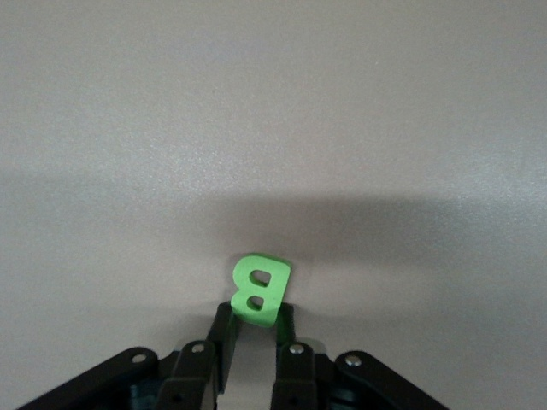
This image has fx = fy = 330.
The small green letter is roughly 1 inch across.
